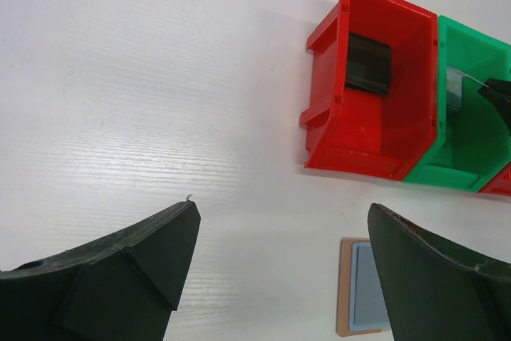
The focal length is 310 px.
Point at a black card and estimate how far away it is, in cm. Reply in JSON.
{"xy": [367, 63], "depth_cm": 36.1}
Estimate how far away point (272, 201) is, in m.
0.320
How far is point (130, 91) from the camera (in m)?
0.277
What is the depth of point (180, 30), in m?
0.299
